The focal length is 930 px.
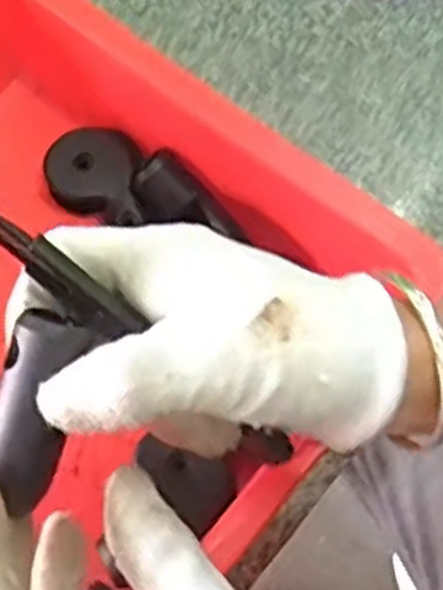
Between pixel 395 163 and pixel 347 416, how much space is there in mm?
234

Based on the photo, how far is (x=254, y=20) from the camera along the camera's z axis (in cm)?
51.5

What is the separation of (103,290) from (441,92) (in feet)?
0.914

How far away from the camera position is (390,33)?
513 millimetres

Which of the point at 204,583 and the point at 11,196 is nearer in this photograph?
the point at 204,583

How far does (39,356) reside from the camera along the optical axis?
0.892 feet

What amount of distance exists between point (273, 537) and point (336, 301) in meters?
0.176

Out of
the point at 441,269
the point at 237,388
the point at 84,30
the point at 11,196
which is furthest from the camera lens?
the point at 11,196

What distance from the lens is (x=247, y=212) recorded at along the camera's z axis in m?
0.443

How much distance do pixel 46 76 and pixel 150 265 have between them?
217 millimetres

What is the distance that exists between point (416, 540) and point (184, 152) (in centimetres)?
27.6

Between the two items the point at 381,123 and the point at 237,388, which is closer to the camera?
the point at 237,388

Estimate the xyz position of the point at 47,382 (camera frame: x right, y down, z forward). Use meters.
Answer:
(-0.051, 0.025, 0.270)

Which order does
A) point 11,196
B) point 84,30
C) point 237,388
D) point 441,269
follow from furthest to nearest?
1. point 11,196
2. point 84,30
3. point 441,269
4. point 237,388

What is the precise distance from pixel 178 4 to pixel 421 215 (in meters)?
0.180

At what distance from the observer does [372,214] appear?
38.3 centimetres

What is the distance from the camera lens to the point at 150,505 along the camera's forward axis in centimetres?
27.9

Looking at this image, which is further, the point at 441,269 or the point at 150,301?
the point at 441,269

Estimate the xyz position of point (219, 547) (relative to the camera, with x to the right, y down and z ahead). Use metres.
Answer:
(-0.001, 0.090, 0.338)

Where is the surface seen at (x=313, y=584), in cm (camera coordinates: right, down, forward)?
(10.6, 33.7, 111.4)

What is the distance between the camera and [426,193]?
0.479 metres

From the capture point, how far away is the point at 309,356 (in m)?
0.271

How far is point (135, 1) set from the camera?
517 mm
